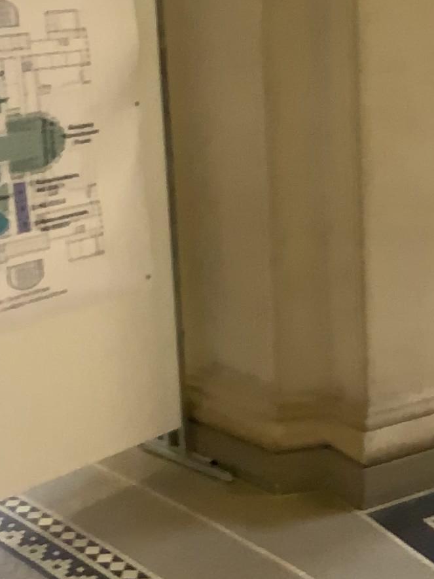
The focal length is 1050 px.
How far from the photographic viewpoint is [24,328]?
10.2ft

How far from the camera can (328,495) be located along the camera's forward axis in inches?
131

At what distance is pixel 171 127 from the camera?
11.6 ft

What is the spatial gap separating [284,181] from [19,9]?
3.18ft

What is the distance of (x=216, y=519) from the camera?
10.6 ft

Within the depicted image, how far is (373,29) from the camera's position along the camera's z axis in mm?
3075

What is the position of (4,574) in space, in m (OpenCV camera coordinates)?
(-0.58, 0.78, 3.02)

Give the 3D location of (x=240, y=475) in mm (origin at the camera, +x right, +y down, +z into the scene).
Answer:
(76, 594, 3477)

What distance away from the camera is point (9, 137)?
2962 millimetres

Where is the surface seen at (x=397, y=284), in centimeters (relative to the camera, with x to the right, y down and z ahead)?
(56, -2, 329)

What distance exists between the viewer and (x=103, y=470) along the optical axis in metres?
3.52

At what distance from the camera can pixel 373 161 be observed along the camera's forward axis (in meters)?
3.16

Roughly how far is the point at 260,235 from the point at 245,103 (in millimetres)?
425

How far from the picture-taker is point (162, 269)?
353 cm
